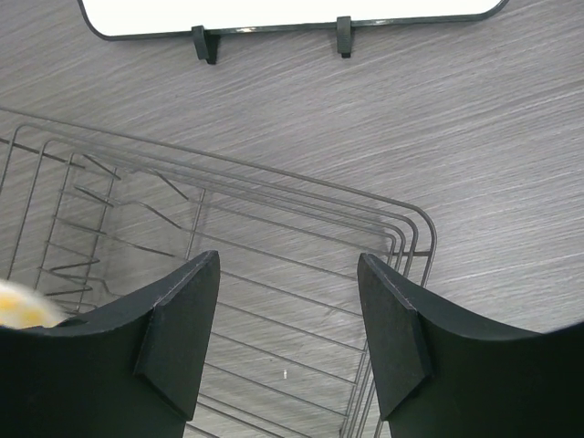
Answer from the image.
Q: Is the yellow sun-patterned bowl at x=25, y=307 beyond where the jaws end up after a 3 cm advance along their pointing direction? (Y/N)
A: N
Q: To get my fingers lined up with the yellow sun-patterned bowl, which way and how far do I move sideways, in centimeters? A rough figure will do. Leave out the unit. Use signs: + is right.
A: -16
